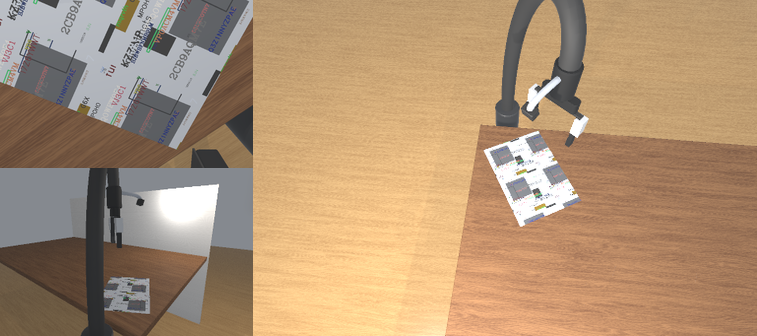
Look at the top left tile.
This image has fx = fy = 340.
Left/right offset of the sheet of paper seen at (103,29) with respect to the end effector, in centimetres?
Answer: I'd say 1.0cm to the right.
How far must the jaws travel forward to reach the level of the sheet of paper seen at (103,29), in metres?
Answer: Close to 0.212m.
